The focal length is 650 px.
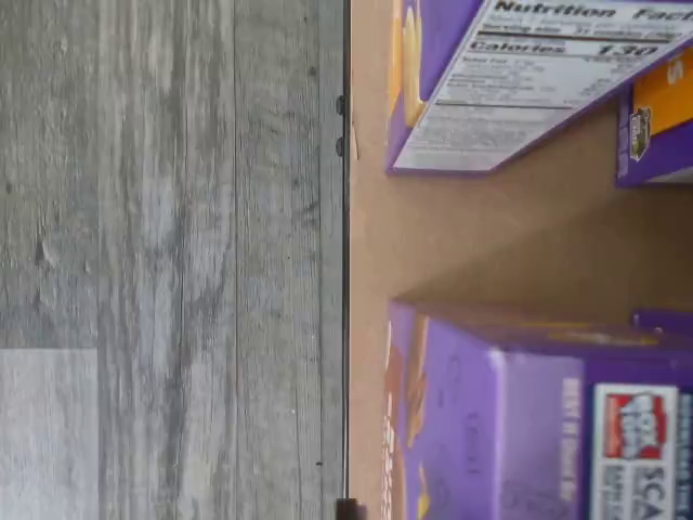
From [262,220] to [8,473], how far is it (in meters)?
0.198

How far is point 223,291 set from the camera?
367mm

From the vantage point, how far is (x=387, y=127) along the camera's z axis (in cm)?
30.0

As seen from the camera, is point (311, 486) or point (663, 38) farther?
point (311, 486)

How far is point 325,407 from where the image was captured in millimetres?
369

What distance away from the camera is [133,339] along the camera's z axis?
364 mm

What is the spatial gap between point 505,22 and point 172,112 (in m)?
0.284

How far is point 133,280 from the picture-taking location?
364 mm

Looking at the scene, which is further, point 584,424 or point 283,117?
point 283,117

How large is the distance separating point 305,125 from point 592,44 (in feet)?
0.842

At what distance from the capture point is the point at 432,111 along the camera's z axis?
0.179 m

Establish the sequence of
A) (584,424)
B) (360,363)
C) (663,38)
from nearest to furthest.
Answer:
(584,424), (663,38), (360,363)

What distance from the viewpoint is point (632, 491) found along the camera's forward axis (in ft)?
0.326

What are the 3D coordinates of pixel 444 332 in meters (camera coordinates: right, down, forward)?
(0.020, 0.014, 0.148)

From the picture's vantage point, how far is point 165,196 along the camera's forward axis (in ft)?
1.198

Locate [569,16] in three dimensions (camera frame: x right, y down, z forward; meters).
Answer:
(0.037, -0.044, 0.113)

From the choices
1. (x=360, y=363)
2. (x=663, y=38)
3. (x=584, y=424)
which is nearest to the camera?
(x=584, y=424)

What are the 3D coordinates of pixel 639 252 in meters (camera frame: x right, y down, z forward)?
(0.130, -0.009, 0.302)

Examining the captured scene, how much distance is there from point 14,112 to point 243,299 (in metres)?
0.162

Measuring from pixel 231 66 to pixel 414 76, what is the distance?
21.5 centimetres

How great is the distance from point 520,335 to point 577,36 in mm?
57

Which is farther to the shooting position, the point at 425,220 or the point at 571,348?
the point at 425,220

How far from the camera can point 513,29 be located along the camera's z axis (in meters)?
0.119
